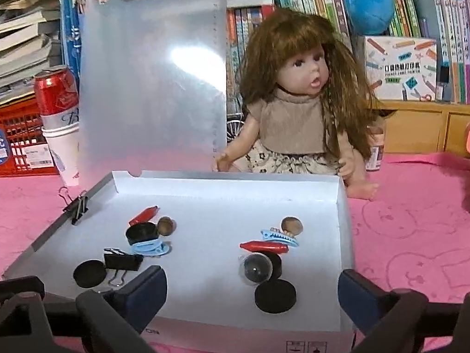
1. Measure the width of the black disc at (273, 295) from the image. Tell me briefly.
3.3 cm or so.
2. When you look at this picture and think about how far things are from the camera, which would you say is nearer, the doll at (306, 94) or the black disc at (273, 295)? Answer in a sentence.
The black disc is closer.
